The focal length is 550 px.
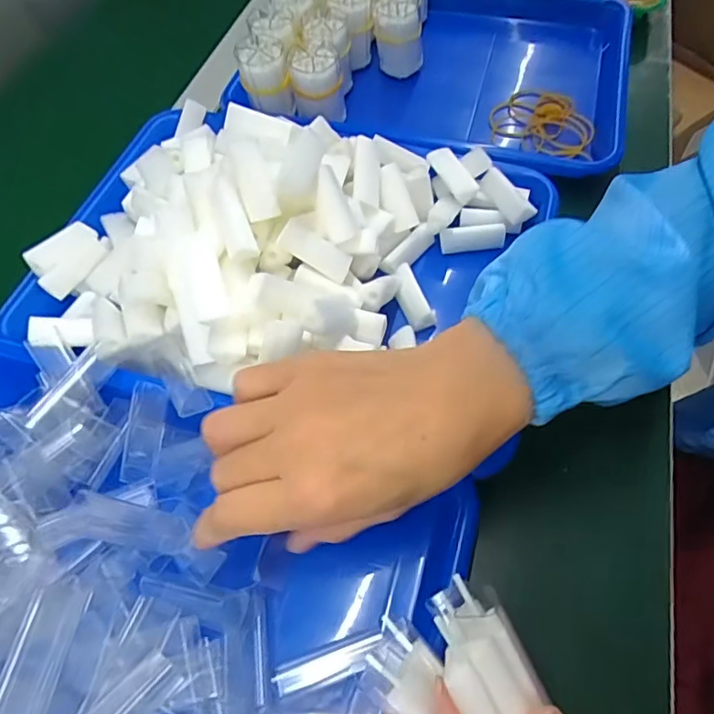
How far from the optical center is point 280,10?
1.509 feet

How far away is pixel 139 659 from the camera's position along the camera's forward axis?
0.859 ft

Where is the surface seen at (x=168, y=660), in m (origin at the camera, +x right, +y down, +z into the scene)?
(-0.085, 0.138, 0.260)

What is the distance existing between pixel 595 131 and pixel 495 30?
17.4 cm

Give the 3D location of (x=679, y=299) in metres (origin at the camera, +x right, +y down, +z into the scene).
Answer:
(0.144, -0.026, 0.236)

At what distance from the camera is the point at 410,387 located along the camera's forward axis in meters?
0.243

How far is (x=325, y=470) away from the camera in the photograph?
0.224m

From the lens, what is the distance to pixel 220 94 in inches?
18.58

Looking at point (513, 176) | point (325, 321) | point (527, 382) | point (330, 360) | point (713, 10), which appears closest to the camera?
point (527, 382)

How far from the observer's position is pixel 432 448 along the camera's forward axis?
0.758 ft

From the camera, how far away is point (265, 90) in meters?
0.445

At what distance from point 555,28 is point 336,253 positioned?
14.82 inches

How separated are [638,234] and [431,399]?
0.122m

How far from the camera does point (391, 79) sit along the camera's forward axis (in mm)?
512

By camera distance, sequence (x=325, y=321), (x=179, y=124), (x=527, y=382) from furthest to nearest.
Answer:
1. (x=179, y=124)
2. (x=325, y=321)
3. (x=527, y=382)

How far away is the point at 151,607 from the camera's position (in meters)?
0.272

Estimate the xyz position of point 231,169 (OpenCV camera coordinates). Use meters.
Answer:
(-0.070, -0.105, 0.315)

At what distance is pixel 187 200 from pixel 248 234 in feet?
0.140

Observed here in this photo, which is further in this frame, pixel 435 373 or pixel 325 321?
pixel 325 321

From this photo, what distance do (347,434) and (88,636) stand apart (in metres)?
0.162

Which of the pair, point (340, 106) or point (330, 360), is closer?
point (330, 360)

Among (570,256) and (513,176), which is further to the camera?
(513,176)

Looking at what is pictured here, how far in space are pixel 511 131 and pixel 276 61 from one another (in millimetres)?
201
